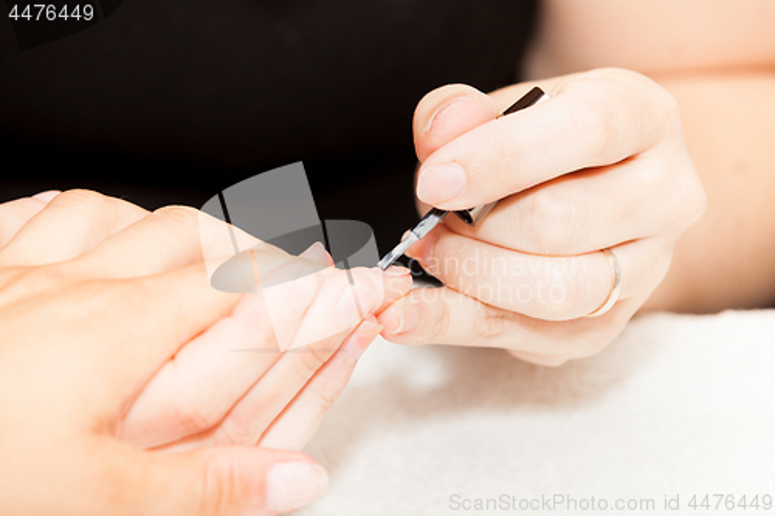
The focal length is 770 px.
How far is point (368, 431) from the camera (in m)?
0.21
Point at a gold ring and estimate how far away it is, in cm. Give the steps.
Position in the image: (613, 284)
Endpoints: (600, 315), (613, 251)
Size in pixels = √((613 − 600)² + (315 − 251)²) = 65 px
True size ≈ 1.8 cm
Depth = focal length × true size ÷ size in pixels = 770 × 1.8 ÷ 65 = 21.3 cm
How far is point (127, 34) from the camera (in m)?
0.26
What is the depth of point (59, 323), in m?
0.15
